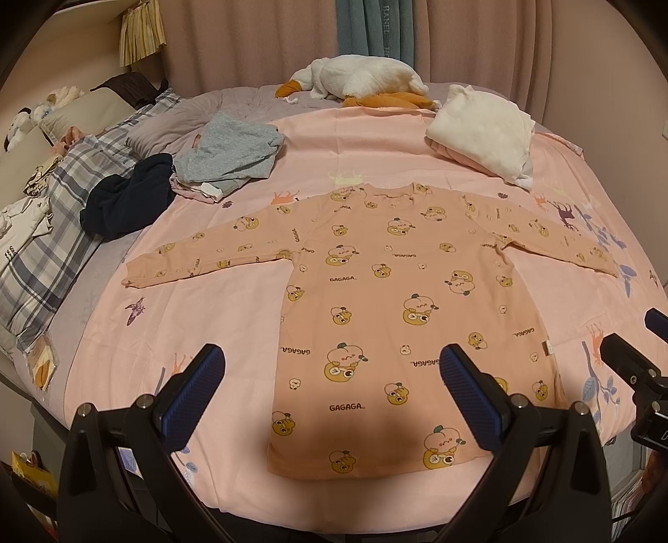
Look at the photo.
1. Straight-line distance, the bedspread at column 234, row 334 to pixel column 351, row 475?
8.5 in.
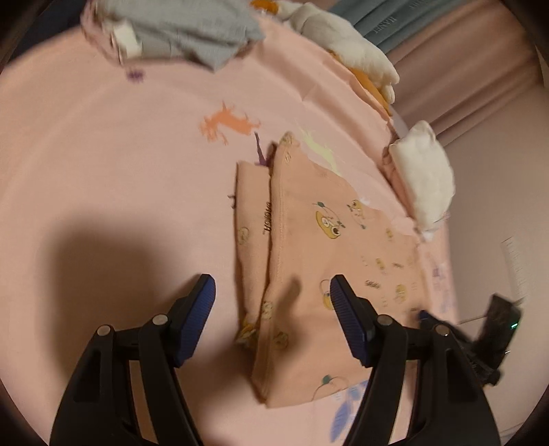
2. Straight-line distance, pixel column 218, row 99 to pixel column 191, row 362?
9.7 in.
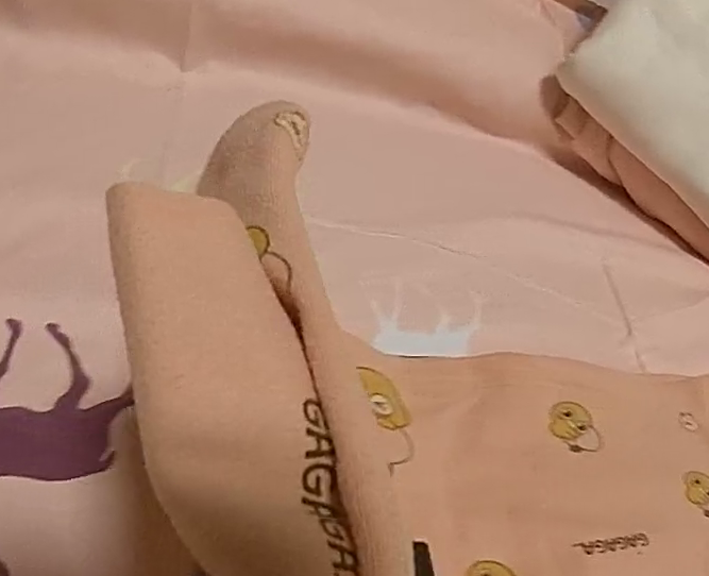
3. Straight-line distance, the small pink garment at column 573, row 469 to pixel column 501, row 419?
1.4 in.
